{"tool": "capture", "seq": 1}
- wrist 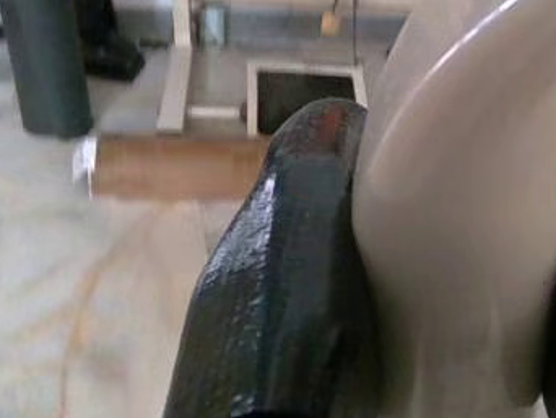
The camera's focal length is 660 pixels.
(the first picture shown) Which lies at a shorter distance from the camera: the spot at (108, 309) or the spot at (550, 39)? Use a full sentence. Checking the spot at (108, 309) against the spot at (550, 39), the one with less depth is the spot at (550, 39).
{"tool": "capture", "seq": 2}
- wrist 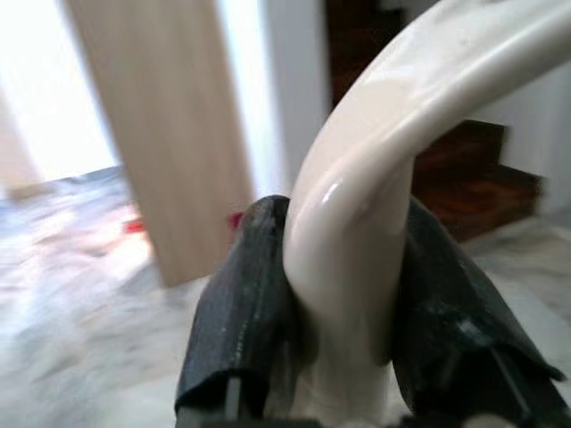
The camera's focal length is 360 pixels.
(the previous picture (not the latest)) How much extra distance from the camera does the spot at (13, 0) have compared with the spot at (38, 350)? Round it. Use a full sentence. The range offset of the spot at (13, 0) beyond the spot at (38, 350) is 6 inches.
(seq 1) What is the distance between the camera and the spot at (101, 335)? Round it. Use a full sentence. The range from the camera to the spot at (101, 335) is 39 inches.
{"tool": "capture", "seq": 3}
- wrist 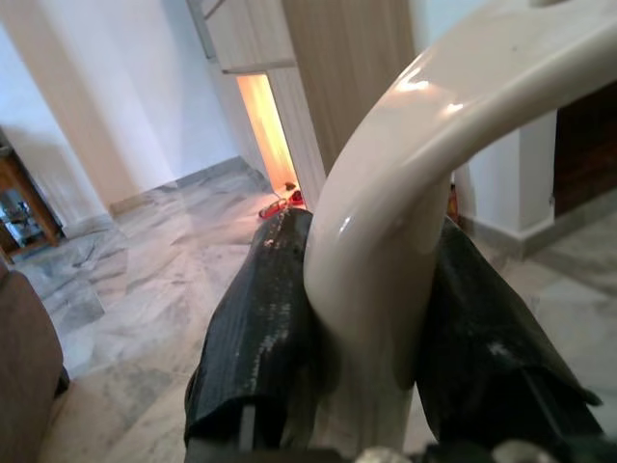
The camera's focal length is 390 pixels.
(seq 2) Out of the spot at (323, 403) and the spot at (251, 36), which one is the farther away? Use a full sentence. Looking at the spot at (323, 403) and the spot at (251, 36), the one further back is the spot at (251, 36).
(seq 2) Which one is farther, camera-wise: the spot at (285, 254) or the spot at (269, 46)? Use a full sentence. Comparing how far the spot at (285, 254) and the spot at (269, 46) are from the camera, the farther is the spot at (269, 46).
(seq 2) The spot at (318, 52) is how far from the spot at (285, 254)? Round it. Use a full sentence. From the spot at (285, 254) to the spot at (318, 52) it is 35 inches.
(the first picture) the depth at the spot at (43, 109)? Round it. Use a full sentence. From where the picture was taken, the spot at (43, 109) is about 50 inches away.
